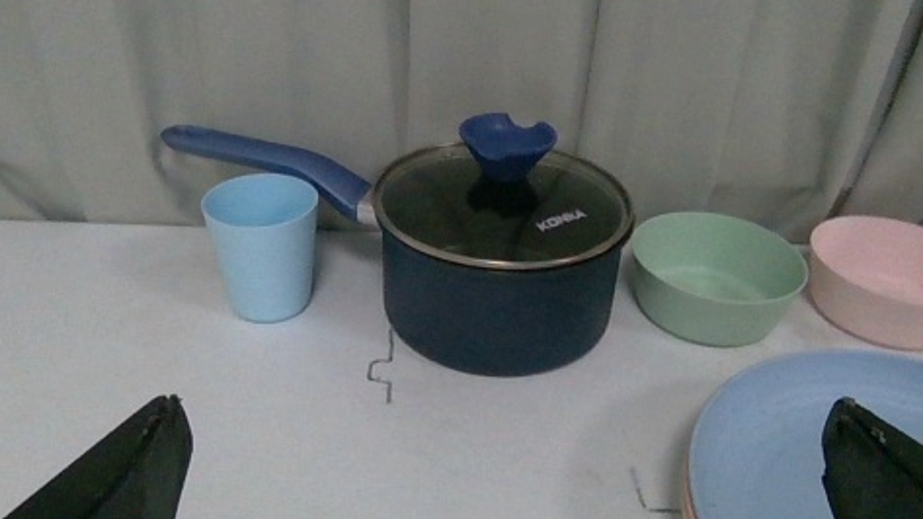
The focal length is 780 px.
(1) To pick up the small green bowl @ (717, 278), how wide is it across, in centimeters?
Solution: Looks like 11.6cm.
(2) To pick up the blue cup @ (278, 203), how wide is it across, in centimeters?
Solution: Looks like 6.4cm.
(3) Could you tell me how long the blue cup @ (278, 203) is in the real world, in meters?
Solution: It comes to about 0.104m.
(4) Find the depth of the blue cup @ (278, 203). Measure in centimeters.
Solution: Looks like 56.0cm.
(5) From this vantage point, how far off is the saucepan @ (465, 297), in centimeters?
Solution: Maybe 46.7cm.
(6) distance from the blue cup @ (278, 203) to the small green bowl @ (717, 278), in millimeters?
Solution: About 336mm apart.
